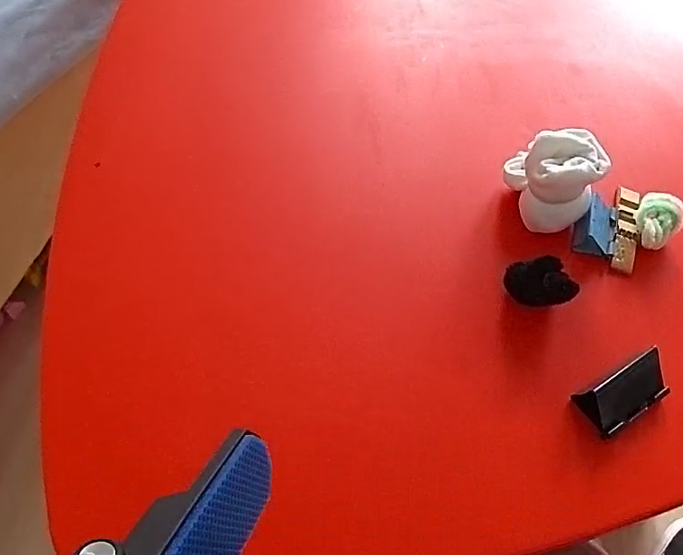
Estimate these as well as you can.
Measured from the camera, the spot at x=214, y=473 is 10.1 centimeters away.
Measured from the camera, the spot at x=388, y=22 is 35.2 centimeters away.
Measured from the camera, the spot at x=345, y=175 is 27.6 centimeters away.
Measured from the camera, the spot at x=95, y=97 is 30.7 centimeters away.
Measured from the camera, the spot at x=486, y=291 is 24.2 centimeters away.
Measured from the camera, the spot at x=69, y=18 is 51.7 centimeters away.
